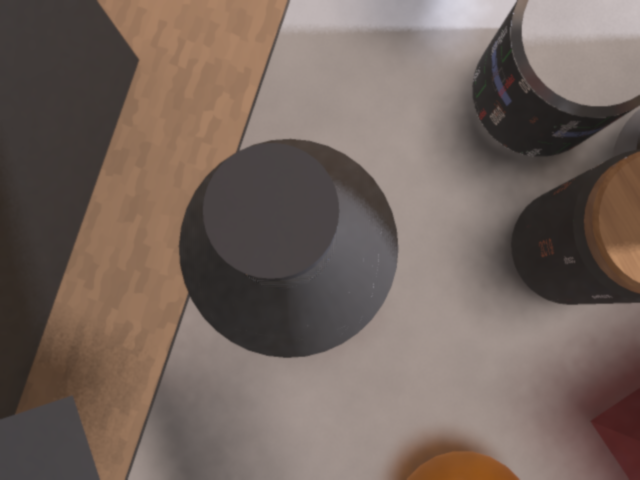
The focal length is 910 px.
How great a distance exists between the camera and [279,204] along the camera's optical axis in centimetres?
20.0

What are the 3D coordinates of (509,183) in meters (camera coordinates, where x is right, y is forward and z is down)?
(0.105, 0.504, -0.031)

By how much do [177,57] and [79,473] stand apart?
0.981 meters

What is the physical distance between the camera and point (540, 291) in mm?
479

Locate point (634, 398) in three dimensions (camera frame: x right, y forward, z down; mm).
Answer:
(167, 483, 84)

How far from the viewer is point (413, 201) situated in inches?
19.82

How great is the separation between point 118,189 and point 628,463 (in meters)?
0.942

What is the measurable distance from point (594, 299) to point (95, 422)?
971mm

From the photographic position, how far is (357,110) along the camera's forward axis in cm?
50.7

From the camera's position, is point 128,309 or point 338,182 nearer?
point 338,182

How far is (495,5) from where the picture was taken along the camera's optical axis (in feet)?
1.681

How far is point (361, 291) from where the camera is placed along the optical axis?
293 millimetres

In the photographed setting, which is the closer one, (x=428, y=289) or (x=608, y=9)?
(x=608, y=9)

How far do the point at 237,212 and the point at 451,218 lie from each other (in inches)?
12.44

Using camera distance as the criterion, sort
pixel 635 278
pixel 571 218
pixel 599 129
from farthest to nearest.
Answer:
pixel 599 129 > pixel 571 218 > pixel 635 278

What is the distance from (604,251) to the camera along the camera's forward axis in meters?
0.354

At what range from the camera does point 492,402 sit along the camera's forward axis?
495 mm
